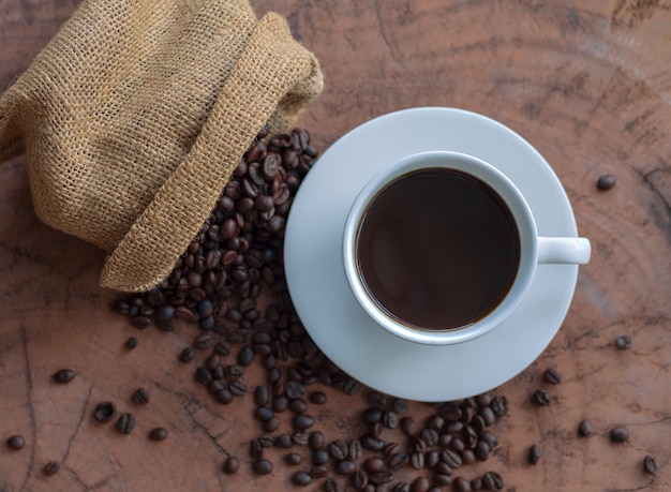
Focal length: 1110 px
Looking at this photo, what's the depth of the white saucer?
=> 55.1 cm.
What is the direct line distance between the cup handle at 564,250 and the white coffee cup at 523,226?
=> 2.1 cm.
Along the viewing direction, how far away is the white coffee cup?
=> 50.9 cm.
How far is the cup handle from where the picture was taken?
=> 50.2 cm.
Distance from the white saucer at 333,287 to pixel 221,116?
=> 10.1 cm.
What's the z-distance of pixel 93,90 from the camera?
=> 54.0 cm.
